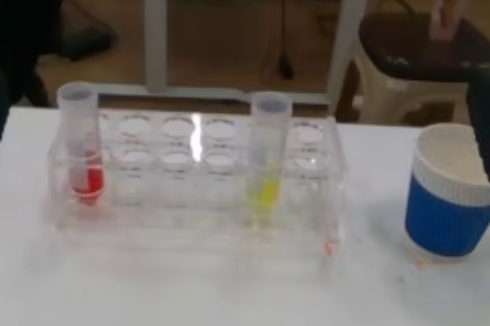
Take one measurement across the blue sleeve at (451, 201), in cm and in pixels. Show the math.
Real size ≈ 10.7 cm
Edges: (444, 257), (462, 124)
Size in the image = sqrt((462 - 444)^2 + (257 - 124)^2) = 134 px
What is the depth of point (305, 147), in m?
0.502
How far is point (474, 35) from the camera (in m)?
1.376
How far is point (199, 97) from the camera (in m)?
1.983
